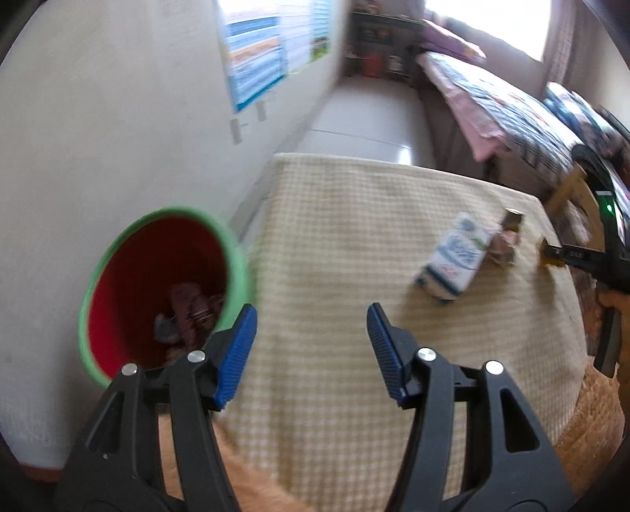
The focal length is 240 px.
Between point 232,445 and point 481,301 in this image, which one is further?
point 481,301

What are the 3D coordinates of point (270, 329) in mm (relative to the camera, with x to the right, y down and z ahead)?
(-43, 81, 227)

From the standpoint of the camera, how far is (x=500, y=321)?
22.3 centimetres

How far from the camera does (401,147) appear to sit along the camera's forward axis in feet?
3.957

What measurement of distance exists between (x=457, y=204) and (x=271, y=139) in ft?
2.581

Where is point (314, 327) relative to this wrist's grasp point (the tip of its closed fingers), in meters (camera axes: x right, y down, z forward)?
(0.001, 0.044, 0.099)

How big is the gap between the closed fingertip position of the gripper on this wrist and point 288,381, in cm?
11.5

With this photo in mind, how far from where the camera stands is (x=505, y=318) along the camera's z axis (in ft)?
0.735

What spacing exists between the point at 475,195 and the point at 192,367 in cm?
43.8

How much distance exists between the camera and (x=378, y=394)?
19.1cm

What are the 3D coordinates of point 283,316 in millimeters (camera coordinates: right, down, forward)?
(-31, 69, 235)

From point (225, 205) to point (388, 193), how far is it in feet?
1.783

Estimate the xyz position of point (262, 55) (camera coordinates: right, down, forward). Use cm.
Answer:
(-17.4, -64.7, 61.4)

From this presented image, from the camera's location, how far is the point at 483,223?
1.015 ft

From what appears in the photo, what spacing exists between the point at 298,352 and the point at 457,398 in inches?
6.85

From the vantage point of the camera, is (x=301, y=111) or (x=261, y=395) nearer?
(x=261, y=395)

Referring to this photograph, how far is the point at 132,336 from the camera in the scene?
28.5 cm

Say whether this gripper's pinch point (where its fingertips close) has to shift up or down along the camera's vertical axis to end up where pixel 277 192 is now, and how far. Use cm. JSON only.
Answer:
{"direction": "up", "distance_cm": 11.3}

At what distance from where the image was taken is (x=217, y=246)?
272 mm

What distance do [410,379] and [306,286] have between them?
19.2cm

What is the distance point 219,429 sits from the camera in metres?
0.161

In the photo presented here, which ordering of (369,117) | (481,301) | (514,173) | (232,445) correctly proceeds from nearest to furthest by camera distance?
(232,445) → (481,301) → (514,173) → (369,117)

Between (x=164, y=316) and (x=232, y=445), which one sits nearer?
(x=232, y=445)

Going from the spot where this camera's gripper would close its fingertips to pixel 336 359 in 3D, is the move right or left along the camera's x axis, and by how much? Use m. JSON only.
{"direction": "right", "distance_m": 0.021}

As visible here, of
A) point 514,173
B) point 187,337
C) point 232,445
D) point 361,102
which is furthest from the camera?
point 361,102

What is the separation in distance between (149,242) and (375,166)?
370mm

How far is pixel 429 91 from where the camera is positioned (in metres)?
1.288
